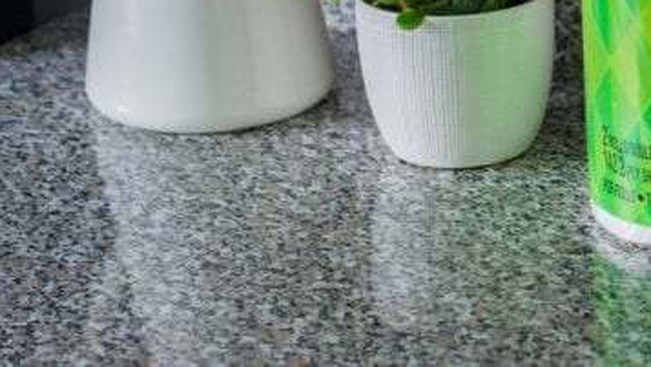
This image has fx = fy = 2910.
**Question:** From the camera, how far is the small white planter? I need it in feet. Just the number.
**Answer:** 4.4

**Question:** Find the depth of point [175, 108]. I need it in feet. Just the number.
**Answer:** 4.6

**Question:** Work out how far point [90, 154] is from the camera's viewpoint. I need it in feet. Just the number.
**Answer:** 4.5

**Question:** Guess how far point [174, 24] is from the lens. I need it in feet. Just the number.
**Answer:** 4.5

**Question:** Estimate the real-world distance between point [174, 24] and the small white planter at [458, 81]. I need it in feet. Just the number.
**Answer:** 0.5

**Question:** If I'm looking through this camera, how far away is point [613, 143]? I need it in feet. Just the number.
**Answer:** 4.2

